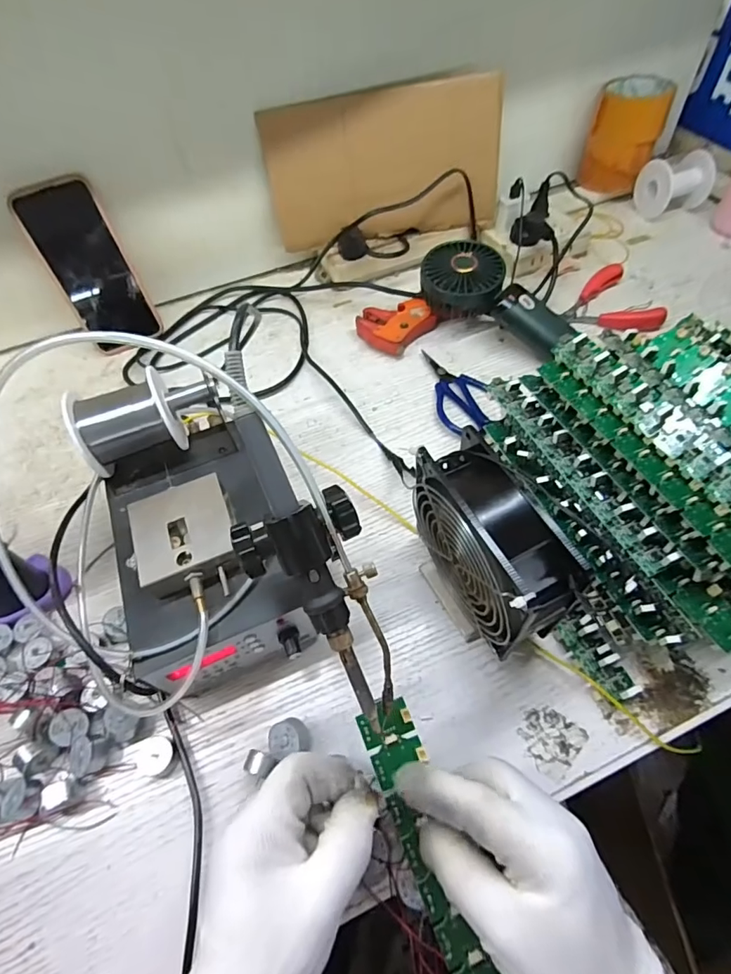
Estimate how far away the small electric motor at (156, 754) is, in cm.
32.1
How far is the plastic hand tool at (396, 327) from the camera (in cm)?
54.5
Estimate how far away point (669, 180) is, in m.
0.591
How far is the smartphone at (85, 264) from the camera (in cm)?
52.7
